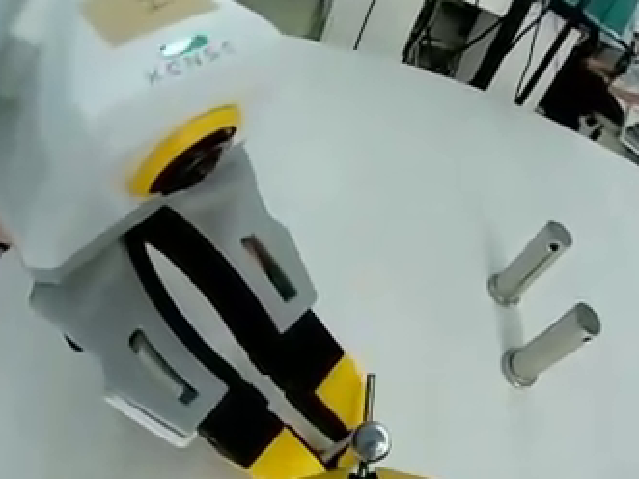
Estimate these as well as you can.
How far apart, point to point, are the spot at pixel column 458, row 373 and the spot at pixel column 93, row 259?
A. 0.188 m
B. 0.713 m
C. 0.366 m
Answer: A
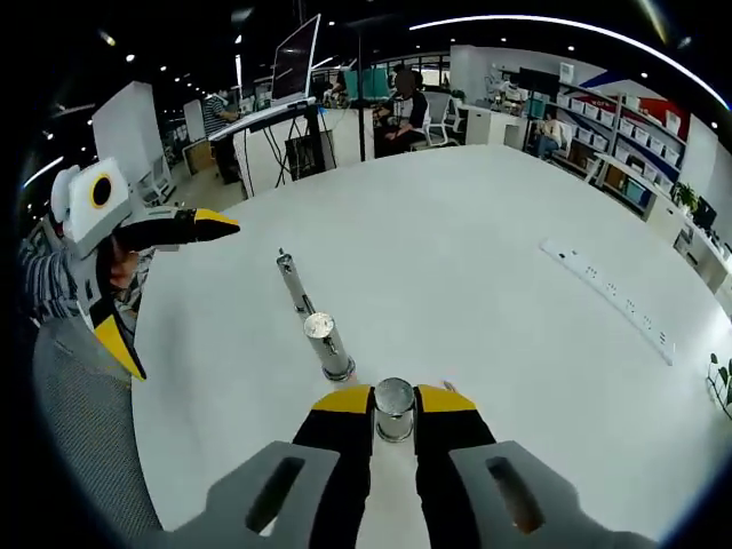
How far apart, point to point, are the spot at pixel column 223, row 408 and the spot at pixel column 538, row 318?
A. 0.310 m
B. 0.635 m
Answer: A
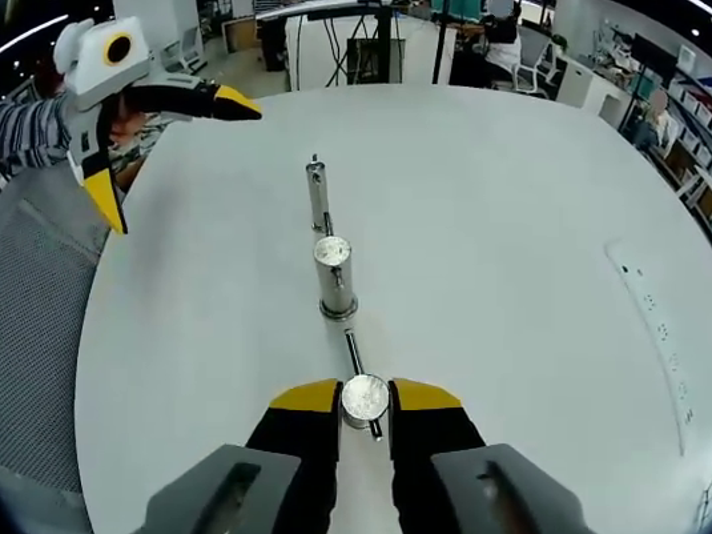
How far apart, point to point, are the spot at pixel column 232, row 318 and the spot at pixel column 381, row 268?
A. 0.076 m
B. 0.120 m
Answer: B
